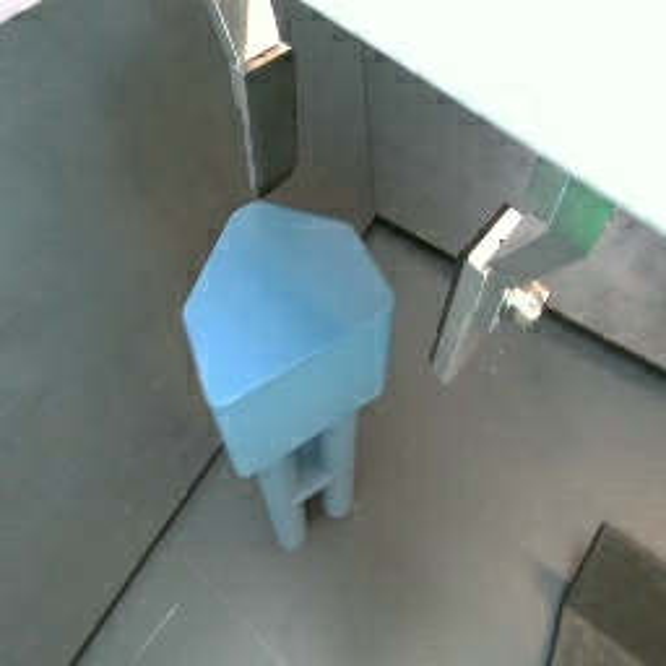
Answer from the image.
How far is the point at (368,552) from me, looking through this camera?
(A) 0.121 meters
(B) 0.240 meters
B
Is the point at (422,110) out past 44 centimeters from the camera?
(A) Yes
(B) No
B
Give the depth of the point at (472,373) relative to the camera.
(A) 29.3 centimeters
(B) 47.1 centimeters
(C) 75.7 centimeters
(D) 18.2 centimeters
A
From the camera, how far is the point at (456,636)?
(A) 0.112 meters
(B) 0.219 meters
B
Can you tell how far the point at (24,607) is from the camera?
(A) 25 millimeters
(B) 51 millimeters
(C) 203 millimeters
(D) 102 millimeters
C
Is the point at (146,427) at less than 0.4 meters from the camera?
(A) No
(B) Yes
B
